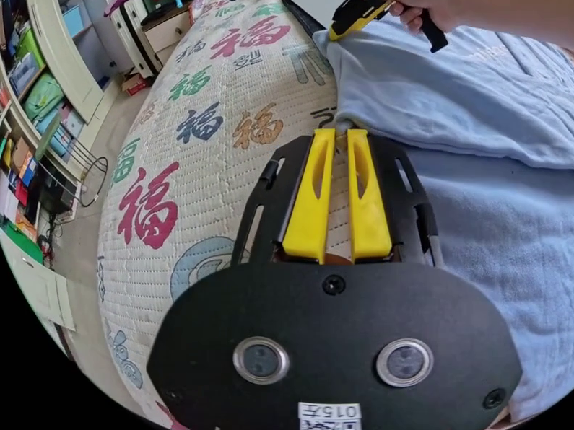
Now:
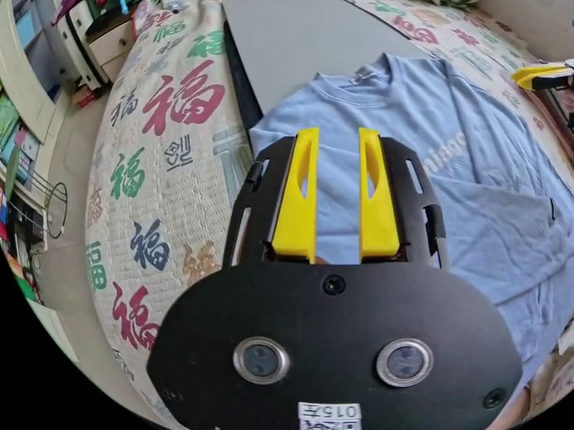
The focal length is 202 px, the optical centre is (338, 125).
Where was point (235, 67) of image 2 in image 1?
[299, 14]
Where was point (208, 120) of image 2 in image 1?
[277, 42]
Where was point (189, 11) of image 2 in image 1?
out of view
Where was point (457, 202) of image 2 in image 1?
[511, 83]
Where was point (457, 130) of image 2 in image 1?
[499, 45]
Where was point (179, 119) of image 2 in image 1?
[249, 45]
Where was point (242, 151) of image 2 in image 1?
[309, 52]
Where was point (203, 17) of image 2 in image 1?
out of view
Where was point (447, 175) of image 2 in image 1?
[497, 66]
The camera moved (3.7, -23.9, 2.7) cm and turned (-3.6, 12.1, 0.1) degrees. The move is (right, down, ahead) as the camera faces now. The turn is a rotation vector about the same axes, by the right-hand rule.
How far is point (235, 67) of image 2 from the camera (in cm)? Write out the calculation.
In image 1: (299, 14)
Lens distortion: too large to triangulate
Depth by eye ≈ 51.5 cm
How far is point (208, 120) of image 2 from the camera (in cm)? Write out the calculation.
In image 1: (277, 42)
Lens distortion: too large to triangulate
Depth by eye ≈ 40.9 cm
